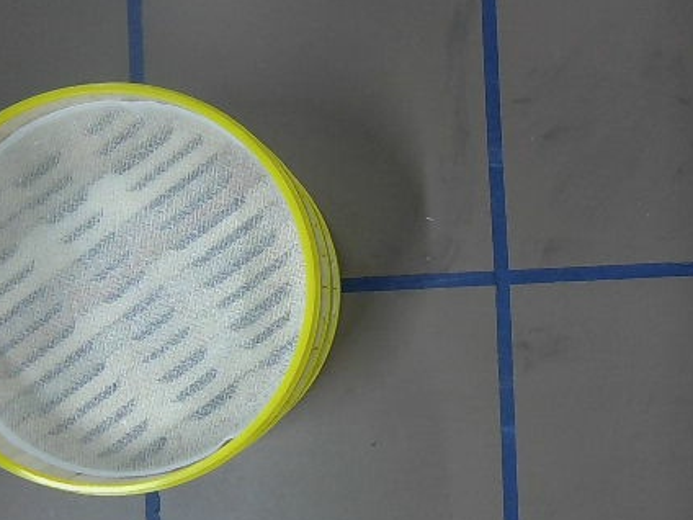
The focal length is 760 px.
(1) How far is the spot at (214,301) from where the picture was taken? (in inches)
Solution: 17.3 inches
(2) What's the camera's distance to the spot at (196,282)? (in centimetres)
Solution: 44.0 centimetres
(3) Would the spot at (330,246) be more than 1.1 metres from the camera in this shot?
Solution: Nope
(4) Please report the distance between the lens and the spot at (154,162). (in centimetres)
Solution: 44.3 centimetres
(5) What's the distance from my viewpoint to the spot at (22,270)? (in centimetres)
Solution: 45.0 centimetres
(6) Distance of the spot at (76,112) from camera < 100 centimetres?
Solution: Yep
